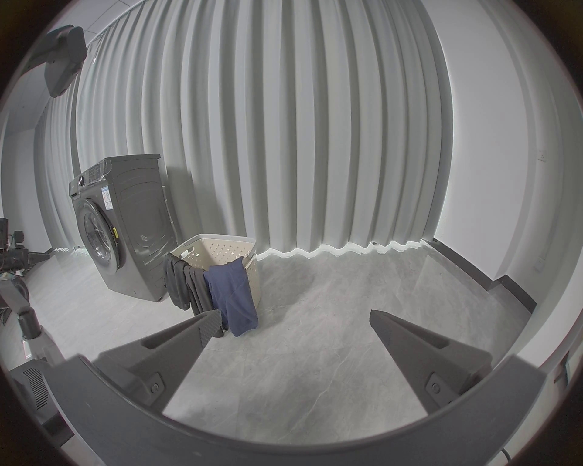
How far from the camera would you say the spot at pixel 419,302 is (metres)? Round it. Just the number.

0.71

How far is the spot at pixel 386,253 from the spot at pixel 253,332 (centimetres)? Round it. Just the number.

116

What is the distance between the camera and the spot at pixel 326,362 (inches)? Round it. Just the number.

20

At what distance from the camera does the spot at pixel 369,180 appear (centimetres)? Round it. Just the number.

104

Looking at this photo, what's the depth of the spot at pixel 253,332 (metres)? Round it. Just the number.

0.64

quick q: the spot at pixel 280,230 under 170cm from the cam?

Yes.

